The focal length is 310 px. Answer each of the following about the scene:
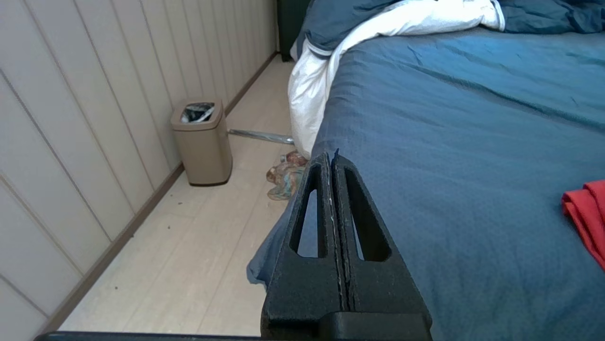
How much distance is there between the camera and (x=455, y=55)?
0.70 m

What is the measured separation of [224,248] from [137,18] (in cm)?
68.5

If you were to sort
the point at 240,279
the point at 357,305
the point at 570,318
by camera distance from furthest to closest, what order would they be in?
the point at 240,279, the point at 570,318, the point at 357,305

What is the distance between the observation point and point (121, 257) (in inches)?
33.39

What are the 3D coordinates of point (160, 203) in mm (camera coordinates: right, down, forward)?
(-443, 87, 994)

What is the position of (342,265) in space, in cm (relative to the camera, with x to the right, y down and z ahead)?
(1.1, 2.3, 8.0)

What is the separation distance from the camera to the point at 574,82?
1.947 feet

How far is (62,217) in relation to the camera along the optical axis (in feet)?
2.33

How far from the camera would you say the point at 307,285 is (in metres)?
0.07

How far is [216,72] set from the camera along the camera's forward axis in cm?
131.0

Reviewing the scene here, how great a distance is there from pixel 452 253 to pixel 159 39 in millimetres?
991

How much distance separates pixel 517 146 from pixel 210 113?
2.771ft

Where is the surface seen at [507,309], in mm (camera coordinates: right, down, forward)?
(223, 141, 323)

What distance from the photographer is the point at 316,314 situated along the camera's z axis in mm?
67

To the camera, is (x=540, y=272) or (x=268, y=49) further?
(x=268, y=49)

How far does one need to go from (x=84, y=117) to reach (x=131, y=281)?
424 mm

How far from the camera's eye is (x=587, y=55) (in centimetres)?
68.8

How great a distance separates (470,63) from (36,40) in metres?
0.90

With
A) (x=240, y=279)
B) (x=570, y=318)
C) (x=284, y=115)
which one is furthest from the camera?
(x=284, y=115)

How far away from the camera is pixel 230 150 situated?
1102 millimetres

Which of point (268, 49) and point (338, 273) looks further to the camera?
point (268, 49)

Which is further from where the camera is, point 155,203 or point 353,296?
point 155,203

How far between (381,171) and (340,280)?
326 millimetres
